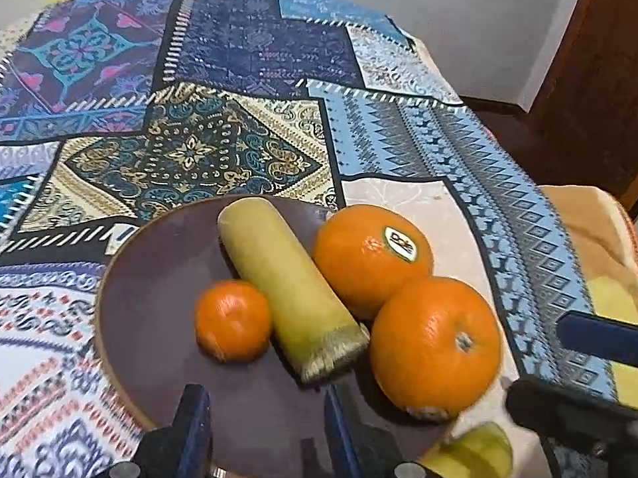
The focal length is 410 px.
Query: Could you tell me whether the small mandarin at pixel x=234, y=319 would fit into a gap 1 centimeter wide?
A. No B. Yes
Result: A
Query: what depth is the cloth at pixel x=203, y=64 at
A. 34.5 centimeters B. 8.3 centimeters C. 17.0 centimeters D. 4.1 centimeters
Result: A
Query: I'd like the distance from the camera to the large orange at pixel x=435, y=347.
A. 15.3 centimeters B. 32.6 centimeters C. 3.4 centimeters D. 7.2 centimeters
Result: A
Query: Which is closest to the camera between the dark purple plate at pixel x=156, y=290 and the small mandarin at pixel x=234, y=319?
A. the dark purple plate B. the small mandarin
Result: B
